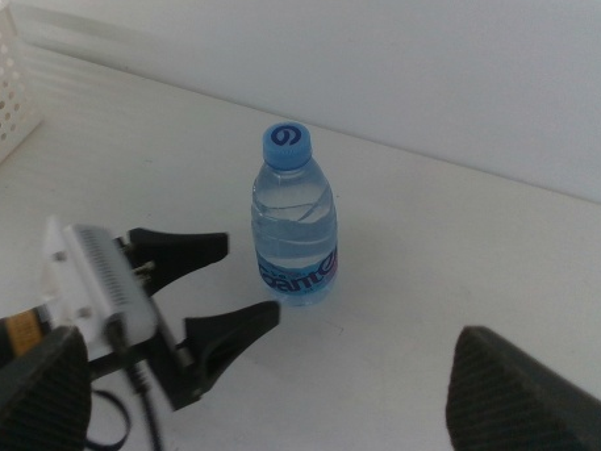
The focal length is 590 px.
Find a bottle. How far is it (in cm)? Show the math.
Position in the image: (296, 228)
Edge pixels: (251, 213), (336, 213)
Size in the image = 336 - 251 = 85 px
Real size ≈ 5.9 cm
Depth = focal length * real size / size in the image = 590 * 5.9 / 85 = 41.0 cm
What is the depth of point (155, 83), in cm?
70.2
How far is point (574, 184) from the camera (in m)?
0.53
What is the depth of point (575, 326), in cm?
45.0
